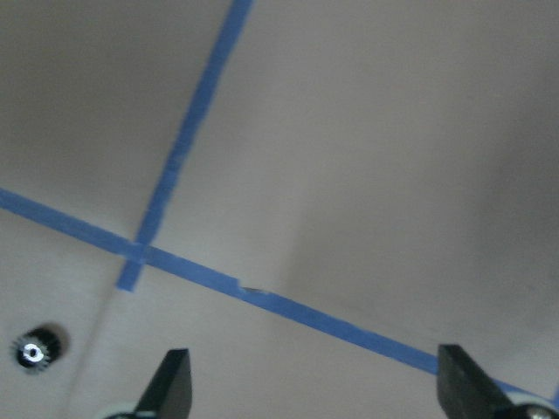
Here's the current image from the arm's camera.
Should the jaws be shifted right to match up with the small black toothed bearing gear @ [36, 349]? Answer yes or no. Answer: No.
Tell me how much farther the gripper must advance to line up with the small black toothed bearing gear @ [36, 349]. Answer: The fingertips would come level with the small black toothed bearing gear @ [36, 349] after a forward move of 2.0 inches.
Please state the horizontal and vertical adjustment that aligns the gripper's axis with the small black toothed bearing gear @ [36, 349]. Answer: The sideways and vertical offset from the gripper's axis to the small black toothed bearing gear @ [36, 349] is 5.6 inches to the left and 0.9 inches down.
